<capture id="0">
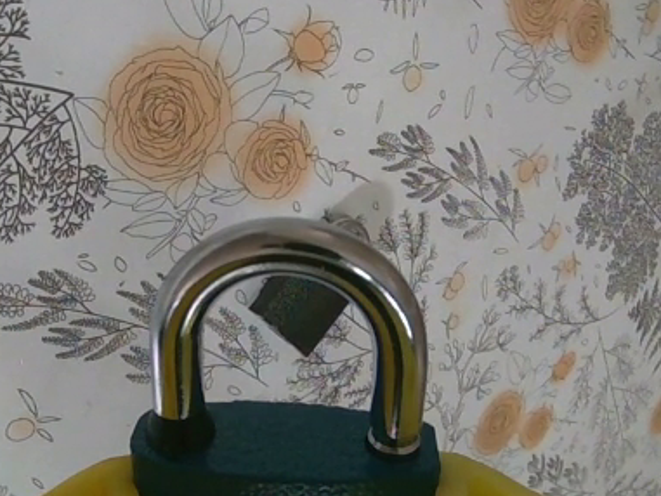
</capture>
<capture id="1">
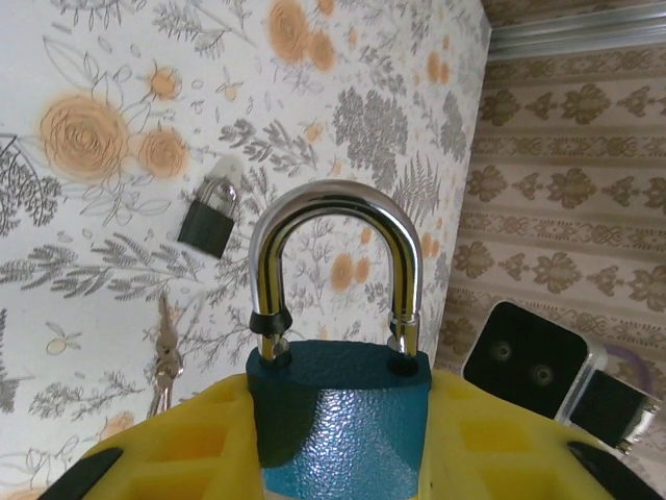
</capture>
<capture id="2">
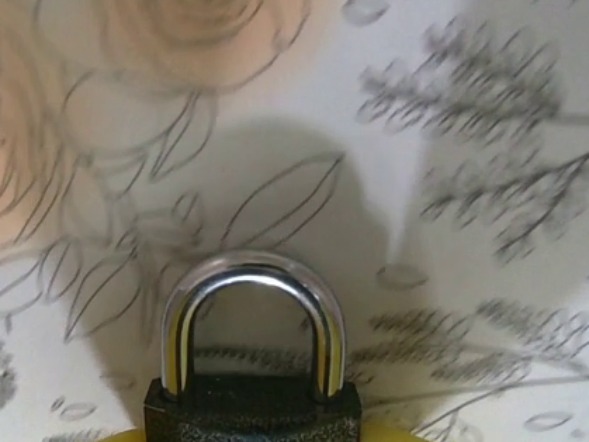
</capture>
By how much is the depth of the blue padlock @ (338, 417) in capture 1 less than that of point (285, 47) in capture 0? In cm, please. 13.8 cm
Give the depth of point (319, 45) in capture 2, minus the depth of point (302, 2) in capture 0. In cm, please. -14.3 cm
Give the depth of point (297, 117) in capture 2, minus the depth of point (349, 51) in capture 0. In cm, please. -15.7 cm
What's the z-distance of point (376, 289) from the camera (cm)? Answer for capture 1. about 48.0 cm
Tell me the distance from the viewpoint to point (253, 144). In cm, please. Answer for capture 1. about 28.9 cm
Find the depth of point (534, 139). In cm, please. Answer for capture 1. about 70.5 cm
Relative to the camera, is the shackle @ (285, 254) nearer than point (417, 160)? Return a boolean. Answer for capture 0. true
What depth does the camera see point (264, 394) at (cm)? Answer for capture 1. about 8.1 cm
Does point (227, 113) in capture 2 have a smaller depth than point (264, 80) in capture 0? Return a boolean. true
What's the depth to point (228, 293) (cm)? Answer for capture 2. about 8.2 cm
